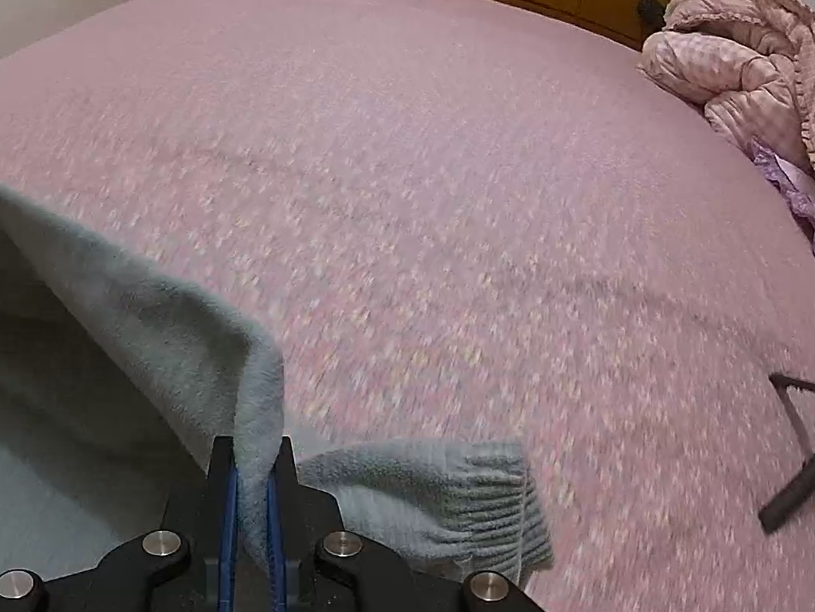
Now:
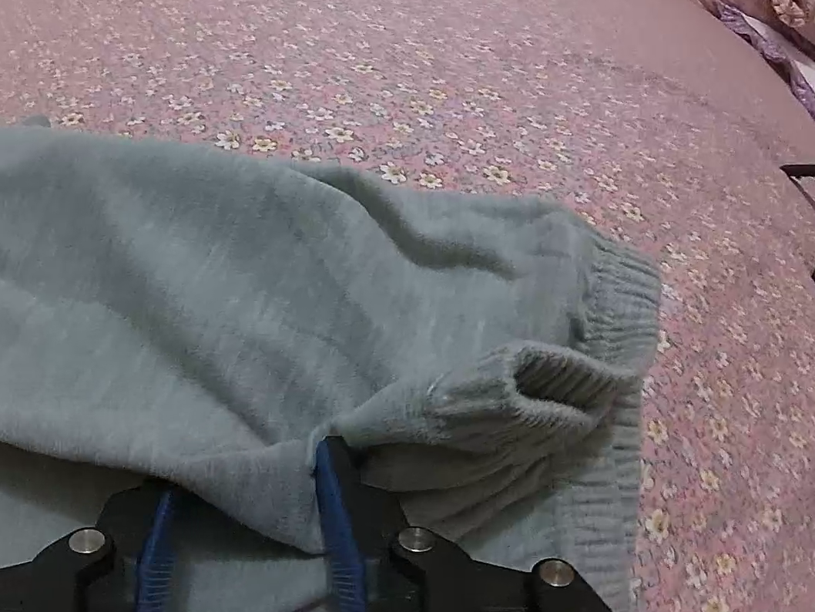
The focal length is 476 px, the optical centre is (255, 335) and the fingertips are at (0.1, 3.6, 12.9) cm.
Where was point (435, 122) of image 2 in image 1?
[407, 397]
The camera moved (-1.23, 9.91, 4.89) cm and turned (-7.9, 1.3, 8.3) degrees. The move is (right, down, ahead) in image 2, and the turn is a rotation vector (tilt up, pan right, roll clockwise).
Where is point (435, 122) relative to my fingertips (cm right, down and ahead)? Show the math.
In image 1: (407, 397)
Lens distortion: too large to triangulate
Estimated depth ~ 22.2 cm
Right of the camera ~ 9.6 cm
Down from the camera ~ -11.4 cm
Offset = (right, down, depth) - fingertips = (9.6, -11.4, 22.2) - (0.1, 3.6, 12.9) = (9.5, -15.0, 9.3) cm
Between the fingers? no
